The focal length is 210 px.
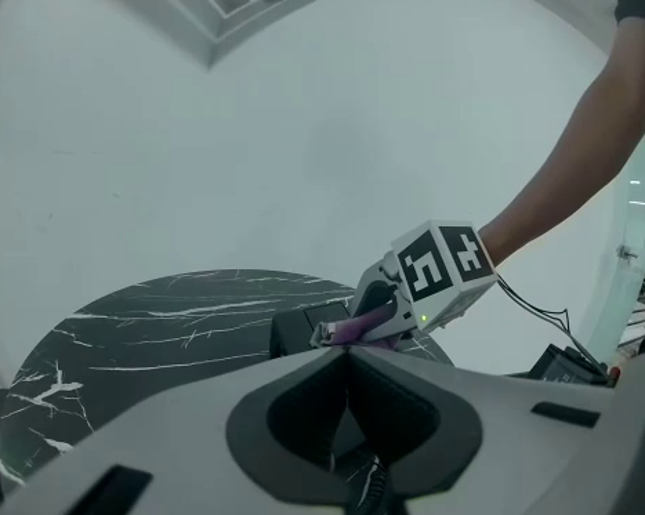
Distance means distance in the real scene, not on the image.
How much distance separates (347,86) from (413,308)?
89.5 centimetres

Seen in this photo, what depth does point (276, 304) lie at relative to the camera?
1.679 feet

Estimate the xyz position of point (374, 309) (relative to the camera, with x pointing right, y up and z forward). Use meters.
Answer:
(0.074, -0.076, 0.287)

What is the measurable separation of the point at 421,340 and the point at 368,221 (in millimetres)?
521

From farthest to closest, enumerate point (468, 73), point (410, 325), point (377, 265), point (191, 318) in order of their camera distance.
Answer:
point (468, 73) > point (191, 318) > point (377, 265) > point (410, 325)

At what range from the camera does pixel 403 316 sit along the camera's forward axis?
22.6 centimetres

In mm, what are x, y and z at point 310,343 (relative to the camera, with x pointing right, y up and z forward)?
(-18, -113, 266)

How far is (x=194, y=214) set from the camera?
88.3 centimetres

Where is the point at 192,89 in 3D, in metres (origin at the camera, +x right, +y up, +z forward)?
(-0.624, 0.764, 0.727)

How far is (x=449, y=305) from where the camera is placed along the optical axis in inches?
5.72

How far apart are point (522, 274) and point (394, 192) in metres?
0.647

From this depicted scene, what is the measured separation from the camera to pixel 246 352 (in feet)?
1.112

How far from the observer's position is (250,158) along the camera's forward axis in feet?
2.653

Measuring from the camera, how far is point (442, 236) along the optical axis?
0.496 ft

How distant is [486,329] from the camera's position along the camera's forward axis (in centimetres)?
67.9

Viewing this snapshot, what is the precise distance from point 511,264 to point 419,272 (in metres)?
0.805

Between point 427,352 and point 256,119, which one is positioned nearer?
point 427,352

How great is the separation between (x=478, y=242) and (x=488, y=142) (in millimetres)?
847

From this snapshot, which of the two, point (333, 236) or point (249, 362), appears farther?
point (333, 236)

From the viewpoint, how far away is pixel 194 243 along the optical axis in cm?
91.0

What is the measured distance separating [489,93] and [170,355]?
1317 mm

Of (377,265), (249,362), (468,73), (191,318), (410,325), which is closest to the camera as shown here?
(410,325)

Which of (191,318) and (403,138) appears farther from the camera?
(403,138)
